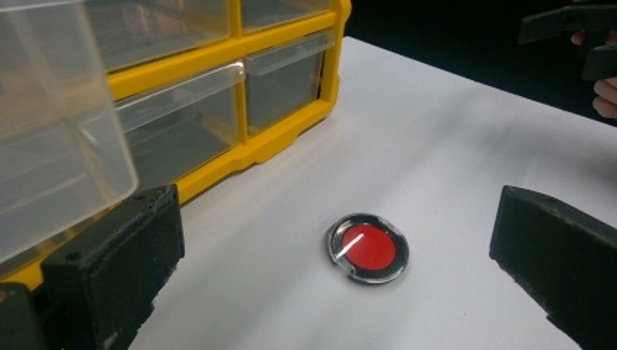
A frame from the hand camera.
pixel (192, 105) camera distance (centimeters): 23.4
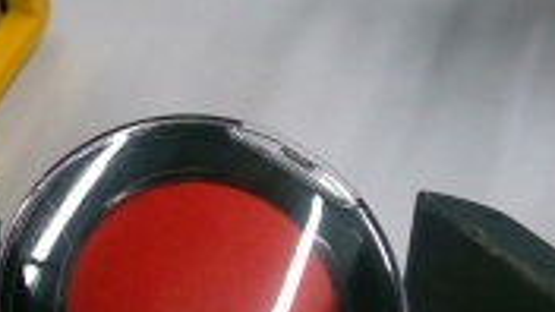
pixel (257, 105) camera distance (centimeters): 34.6
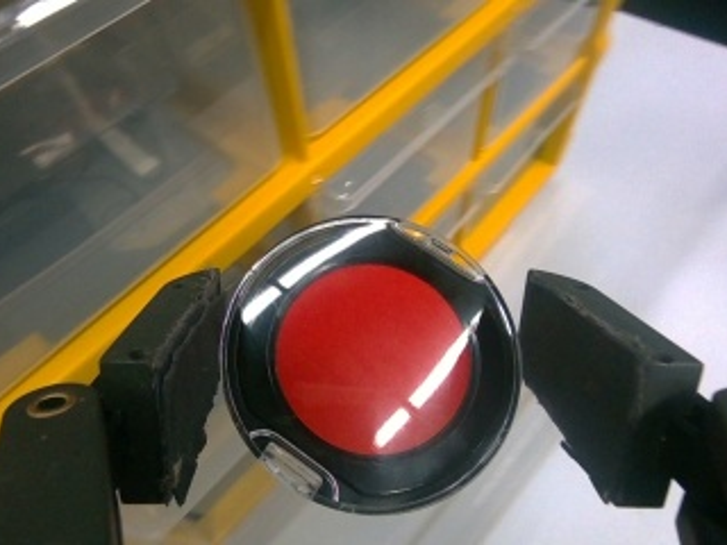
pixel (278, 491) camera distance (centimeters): 30.7
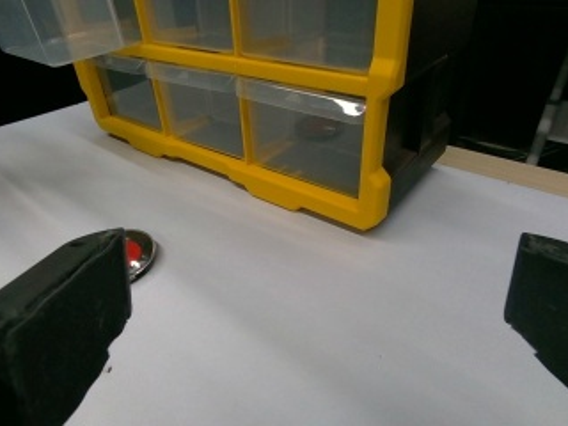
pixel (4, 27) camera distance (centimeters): 34.5
